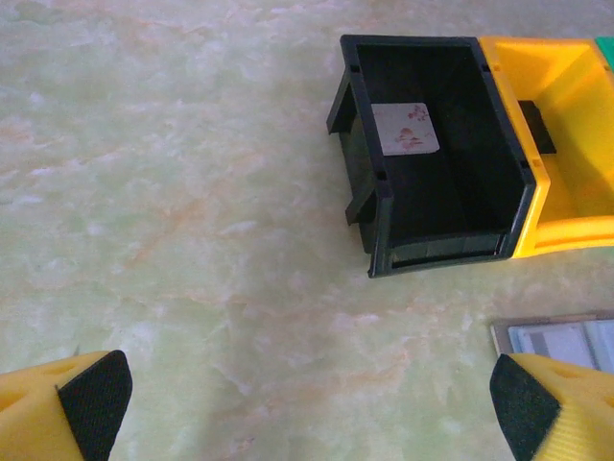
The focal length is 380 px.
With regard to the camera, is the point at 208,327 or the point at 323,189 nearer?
the point at 208,327

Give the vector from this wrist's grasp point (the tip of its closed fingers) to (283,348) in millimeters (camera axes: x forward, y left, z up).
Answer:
(180, 18, -56)

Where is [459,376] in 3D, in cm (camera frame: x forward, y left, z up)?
(28.7, -11.7, -11.3)

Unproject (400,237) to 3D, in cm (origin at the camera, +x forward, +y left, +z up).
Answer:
(31.8, -7.9, -0.6)

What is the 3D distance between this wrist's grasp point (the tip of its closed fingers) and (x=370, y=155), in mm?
182

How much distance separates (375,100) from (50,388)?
344 mm

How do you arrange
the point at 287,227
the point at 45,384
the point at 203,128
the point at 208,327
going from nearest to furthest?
the point at 45,384
the point at 208,327
the point at 287,227
the point at 203,128

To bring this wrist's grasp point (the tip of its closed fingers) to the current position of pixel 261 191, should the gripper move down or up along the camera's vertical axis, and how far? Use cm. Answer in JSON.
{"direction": "up", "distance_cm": 6.2}

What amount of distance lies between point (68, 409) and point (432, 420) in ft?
0.87

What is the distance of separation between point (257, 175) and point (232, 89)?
0.303 feet

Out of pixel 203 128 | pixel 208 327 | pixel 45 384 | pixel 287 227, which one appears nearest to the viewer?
pixel 45 384

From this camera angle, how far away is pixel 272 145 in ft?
1.10

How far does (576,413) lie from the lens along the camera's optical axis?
65 mm

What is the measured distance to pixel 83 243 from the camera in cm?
27.9

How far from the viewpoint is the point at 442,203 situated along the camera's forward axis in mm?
334

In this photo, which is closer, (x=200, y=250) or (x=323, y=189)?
(x=200, y=250)

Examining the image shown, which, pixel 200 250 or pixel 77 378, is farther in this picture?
pixel 200 250

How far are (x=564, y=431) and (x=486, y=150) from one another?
0.27m

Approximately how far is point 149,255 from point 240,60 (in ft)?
0.68

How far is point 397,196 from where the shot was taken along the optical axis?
0.33 m

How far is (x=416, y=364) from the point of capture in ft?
0.94

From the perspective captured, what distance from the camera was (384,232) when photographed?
0.839 ft

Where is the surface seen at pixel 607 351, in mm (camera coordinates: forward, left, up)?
(304, -245, -98)

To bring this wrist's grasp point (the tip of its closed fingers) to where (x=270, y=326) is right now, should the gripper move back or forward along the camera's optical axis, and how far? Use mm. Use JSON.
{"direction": "forward", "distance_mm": 184}

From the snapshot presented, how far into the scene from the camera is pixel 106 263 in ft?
0.91

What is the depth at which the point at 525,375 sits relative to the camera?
0.08 meters

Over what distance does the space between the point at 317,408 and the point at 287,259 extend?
0.11 m
